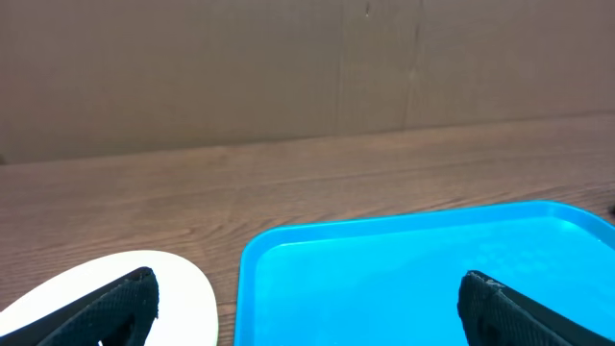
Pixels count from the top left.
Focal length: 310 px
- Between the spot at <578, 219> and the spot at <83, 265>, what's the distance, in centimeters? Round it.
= 54
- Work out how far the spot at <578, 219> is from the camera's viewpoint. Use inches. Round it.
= 15
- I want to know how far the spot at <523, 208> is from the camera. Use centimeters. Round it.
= 39
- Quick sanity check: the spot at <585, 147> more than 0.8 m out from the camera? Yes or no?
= no
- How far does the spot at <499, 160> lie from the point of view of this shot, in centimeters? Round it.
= 53
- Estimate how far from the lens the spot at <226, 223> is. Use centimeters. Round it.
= 40
